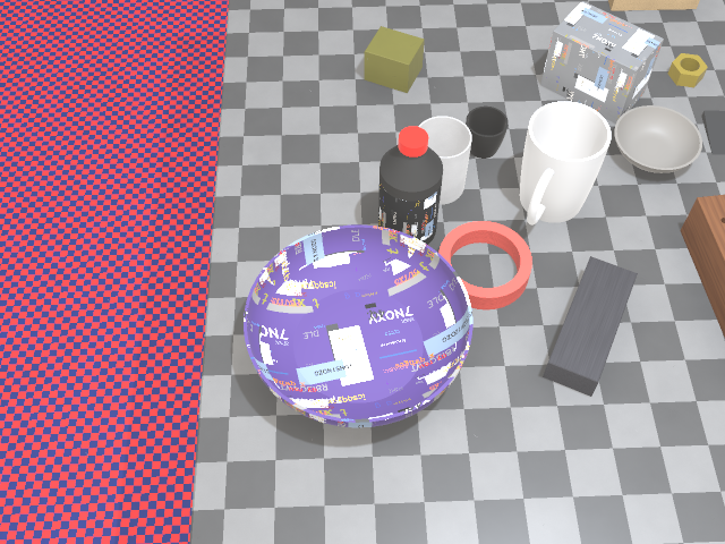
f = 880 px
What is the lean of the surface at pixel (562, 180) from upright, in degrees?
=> 2
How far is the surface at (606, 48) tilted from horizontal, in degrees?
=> 1
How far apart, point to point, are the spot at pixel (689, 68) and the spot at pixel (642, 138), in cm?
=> 15
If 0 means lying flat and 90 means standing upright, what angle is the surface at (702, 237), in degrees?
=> 90
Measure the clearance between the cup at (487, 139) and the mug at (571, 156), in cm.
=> 4
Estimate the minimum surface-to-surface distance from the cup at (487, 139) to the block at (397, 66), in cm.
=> 10
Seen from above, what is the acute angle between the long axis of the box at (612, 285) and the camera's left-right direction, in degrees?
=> 65
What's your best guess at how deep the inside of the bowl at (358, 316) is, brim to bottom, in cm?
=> 6
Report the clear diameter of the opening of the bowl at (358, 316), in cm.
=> 22
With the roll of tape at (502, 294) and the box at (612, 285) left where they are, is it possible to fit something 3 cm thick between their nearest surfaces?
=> yes
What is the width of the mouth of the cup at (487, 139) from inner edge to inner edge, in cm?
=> 4
